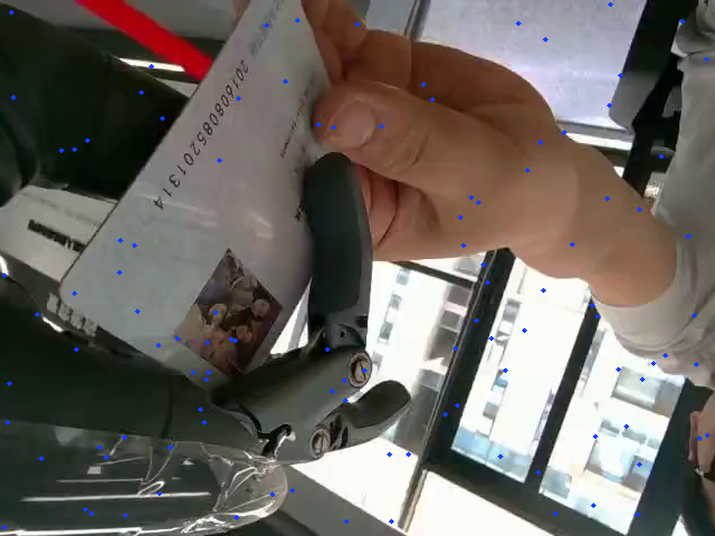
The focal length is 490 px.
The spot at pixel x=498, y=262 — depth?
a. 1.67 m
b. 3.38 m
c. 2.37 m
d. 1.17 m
b
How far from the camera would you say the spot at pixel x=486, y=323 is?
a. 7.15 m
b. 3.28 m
b
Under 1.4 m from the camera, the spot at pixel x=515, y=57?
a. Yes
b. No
b
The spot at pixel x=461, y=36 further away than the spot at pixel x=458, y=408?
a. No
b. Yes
a
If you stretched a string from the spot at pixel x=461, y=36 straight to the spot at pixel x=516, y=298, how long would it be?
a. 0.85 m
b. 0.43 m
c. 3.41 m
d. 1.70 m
d
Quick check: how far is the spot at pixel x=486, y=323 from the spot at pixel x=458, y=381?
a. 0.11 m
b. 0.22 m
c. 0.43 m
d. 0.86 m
c
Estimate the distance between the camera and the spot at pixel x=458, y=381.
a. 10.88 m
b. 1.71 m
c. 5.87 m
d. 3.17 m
d
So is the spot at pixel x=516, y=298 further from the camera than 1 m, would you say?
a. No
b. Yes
b
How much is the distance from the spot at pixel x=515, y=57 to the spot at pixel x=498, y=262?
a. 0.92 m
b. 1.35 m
b
